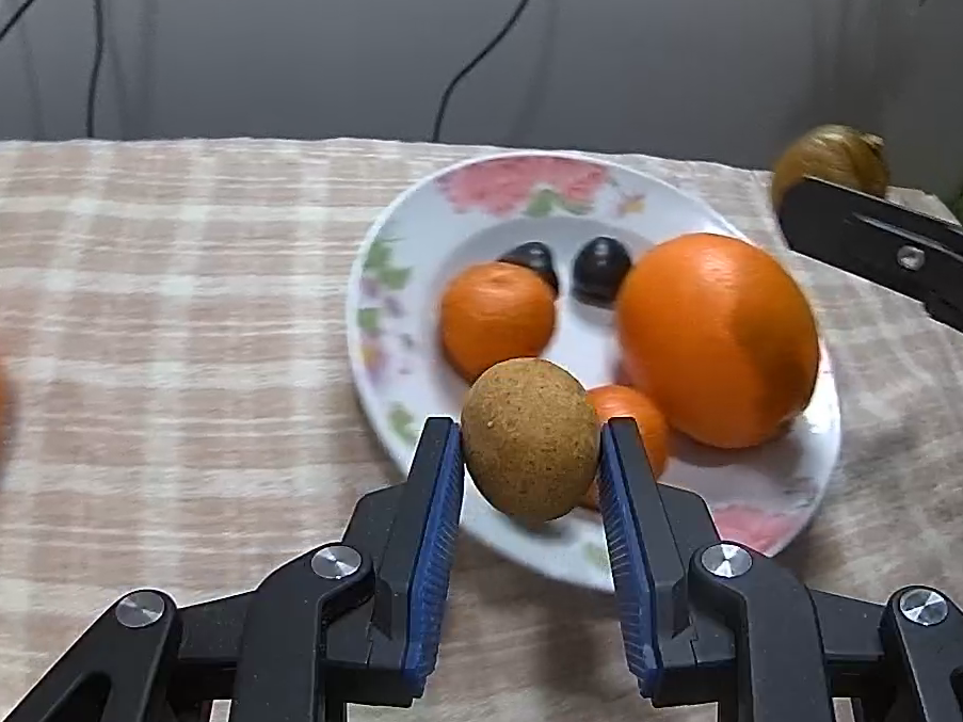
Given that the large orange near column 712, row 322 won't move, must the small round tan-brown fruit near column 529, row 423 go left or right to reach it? Right
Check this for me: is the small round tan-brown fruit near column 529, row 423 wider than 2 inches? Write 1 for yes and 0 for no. 0
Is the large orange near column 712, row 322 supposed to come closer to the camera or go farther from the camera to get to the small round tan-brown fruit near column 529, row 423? Closer
